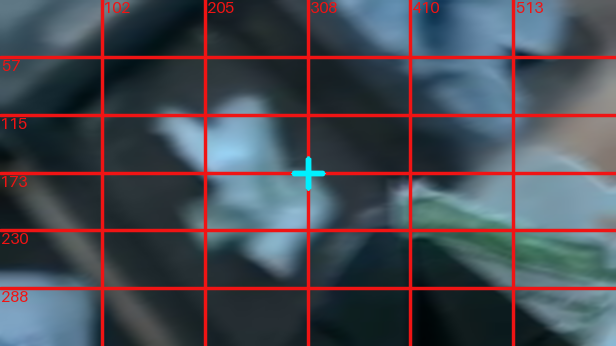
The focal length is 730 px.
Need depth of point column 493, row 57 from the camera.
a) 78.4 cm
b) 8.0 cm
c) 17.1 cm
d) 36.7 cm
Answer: d
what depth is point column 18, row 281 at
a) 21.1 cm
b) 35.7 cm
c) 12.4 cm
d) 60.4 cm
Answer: b
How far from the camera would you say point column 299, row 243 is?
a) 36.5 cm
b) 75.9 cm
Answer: a
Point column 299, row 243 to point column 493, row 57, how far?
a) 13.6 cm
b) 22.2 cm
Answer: a
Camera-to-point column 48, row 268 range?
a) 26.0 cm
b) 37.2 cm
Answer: b
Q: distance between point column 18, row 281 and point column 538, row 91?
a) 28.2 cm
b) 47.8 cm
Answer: a
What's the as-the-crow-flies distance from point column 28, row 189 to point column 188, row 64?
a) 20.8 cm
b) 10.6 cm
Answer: b
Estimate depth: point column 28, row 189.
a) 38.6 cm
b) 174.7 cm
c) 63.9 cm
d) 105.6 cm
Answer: a
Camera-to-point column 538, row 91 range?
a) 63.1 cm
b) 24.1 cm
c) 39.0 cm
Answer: c
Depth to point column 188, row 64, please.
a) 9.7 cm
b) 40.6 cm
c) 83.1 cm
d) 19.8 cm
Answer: b
